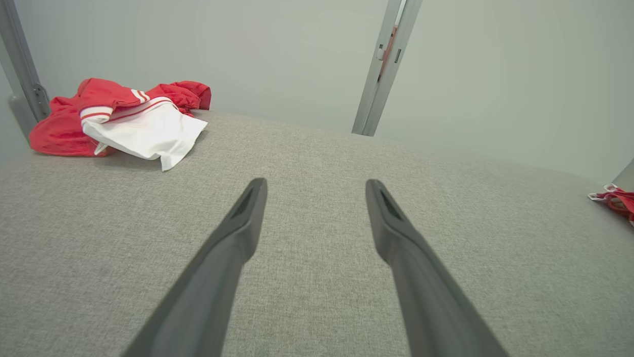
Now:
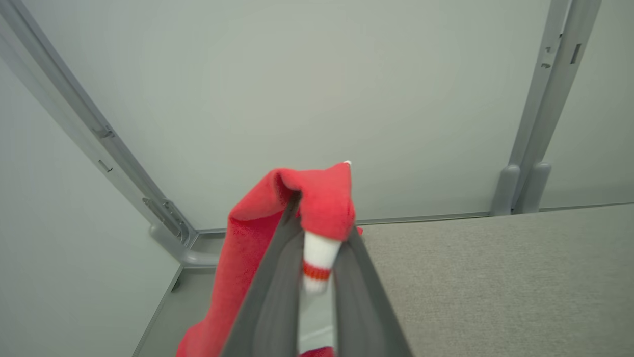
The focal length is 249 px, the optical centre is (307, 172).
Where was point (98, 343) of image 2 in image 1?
out of view
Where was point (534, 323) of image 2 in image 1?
[288, 143]
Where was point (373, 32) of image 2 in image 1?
out of view
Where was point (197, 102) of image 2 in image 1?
out of view
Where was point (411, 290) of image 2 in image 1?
[224, 126]
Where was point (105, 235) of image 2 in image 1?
out of view
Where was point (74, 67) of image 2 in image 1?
out of view
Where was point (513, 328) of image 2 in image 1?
[275, 143]
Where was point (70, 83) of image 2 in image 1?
out of view
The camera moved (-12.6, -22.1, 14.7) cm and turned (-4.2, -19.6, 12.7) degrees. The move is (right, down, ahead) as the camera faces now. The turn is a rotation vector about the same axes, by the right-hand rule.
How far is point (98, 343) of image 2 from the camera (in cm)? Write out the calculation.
In image 1: out of view, so can't triangulate
Depth by eye ≈ 52.0 cm
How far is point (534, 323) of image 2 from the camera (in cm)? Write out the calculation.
In image 1: (288, 143)
Lens distortion: too large to triangulate
Depth by eye ≈ 22.1 cm
